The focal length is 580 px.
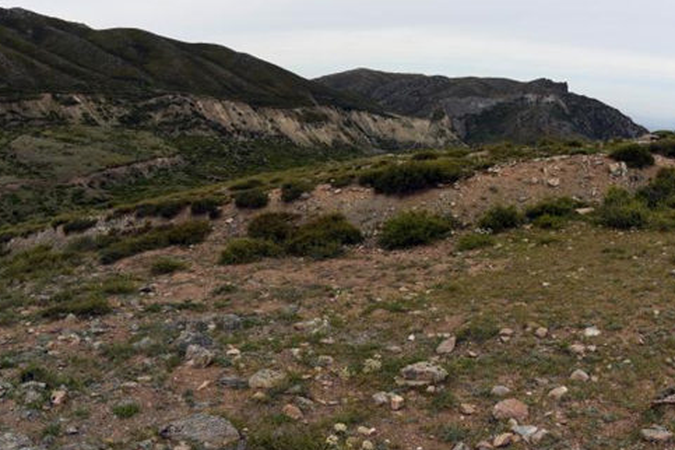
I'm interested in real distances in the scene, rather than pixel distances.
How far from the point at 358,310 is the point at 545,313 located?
3.79 metres

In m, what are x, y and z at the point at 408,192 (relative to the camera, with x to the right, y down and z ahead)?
(2.55, -1.22, 21.06)

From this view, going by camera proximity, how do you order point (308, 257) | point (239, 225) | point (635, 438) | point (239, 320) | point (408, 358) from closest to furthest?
point (635, 438)
point (408, 358)
point (239, 320)
point (308, 257)
point (239, 225)

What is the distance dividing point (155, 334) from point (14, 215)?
5001 cm

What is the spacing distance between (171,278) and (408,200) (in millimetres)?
8702

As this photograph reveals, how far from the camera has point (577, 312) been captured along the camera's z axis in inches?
444

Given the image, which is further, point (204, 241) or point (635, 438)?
point (204, 241)

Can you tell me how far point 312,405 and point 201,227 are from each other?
13167 mm

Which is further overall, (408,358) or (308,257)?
(308,257)

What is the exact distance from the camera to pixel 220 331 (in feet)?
39.7

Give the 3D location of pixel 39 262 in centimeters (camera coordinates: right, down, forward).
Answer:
(-1020, 125, 1962)

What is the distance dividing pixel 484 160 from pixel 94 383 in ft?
59.5

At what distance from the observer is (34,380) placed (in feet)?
33.3

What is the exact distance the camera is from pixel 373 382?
9.48m

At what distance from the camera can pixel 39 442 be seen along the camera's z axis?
27.2 ft

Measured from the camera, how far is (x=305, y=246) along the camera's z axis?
60.1ft

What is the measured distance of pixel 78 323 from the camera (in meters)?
13.3

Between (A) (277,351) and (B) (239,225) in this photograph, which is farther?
(B) (239,225)

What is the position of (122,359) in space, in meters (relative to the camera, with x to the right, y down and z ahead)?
(-4.07, 2.52, 11.02)

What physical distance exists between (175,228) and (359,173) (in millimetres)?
7572

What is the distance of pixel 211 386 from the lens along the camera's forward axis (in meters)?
9.73

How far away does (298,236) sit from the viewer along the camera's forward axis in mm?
18911

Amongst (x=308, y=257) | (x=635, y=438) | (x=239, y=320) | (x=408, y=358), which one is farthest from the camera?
(x=308, y=257)
